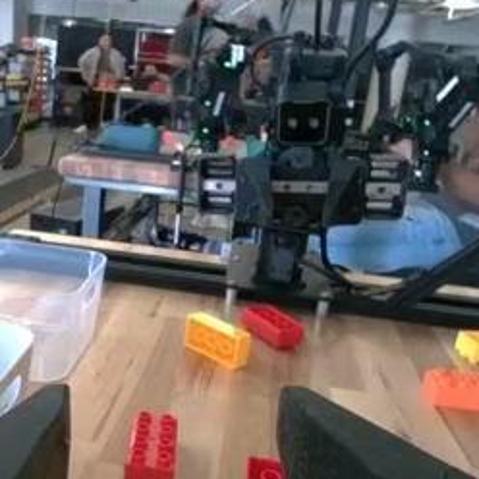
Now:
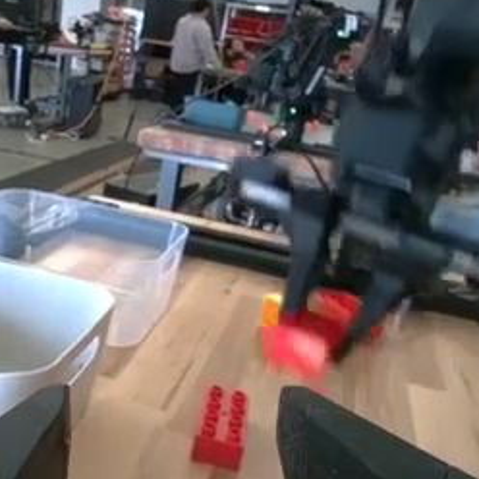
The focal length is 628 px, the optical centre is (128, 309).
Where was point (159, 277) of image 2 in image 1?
[82, 307]
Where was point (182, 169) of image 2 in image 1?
[105, 193]
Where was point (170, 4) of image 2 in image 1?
[82, 32]
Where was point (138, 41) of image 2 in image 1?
[53, 69]
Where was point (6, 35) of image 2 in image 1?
out of view
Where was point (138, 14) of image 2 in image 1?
[51, 43]
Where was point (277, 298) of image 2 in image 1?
[201, 316]
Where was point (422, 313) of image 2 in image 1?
[340, 317]
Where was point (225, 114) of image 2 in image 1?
[142, 137]
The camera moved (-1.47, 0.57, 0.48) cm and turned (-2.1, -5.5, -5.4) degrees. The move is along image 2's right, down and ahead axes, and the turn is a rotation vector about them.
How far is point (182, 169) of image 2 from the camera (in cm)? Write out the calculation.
Match in image 1: (105, 193)
Lens distortion: small
Corrected for the turn = (105, 193) rotated by (2.1, 5.5, 5.4) degrees = (178, 170)
Shift in x = 178 - 182 = -4 px, too small to triangulate
Depth ≈ 186.9 cm
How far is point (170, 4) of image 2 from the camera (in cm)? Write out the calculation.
Match in image 1: (82, 32)
Lens distortion: small
Corrected for the turn = (82, 32) rotated by (2.1, 5.5, 5.4) degrees = (170, 4)
Shift in x = 170 - 170 = 0 px, too small to triangulate
Depth ≈ 430.1 cm
